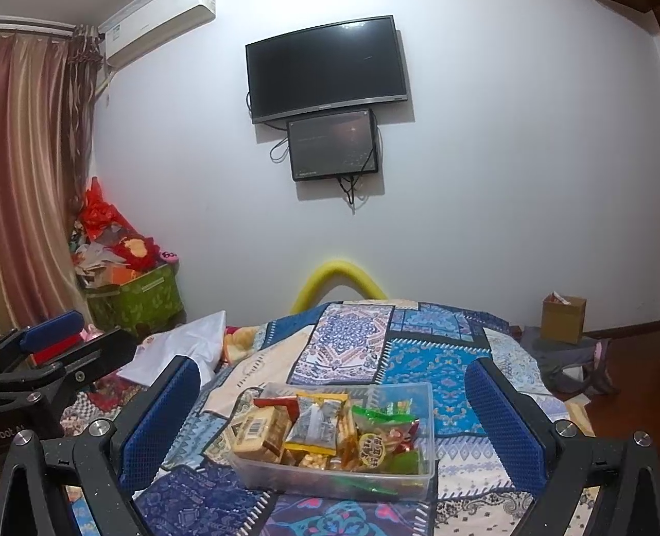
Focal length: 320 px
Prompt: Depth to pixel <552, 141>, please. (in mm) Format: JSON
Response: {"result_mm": 1127}

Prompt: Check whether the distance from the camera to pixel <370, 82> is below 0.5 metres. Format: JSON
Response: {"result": false}

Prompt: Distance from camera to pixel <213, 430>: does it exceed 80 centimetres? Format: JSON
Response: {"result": false}

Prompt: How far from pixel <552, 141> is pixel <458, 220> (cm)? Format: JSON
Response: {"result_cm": 62.7}

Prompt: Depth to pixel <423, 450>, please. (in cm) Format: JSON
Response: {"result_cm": 31.7}

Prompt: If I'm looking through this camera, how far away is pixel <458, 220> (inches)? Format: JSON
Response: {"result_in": 53.2}

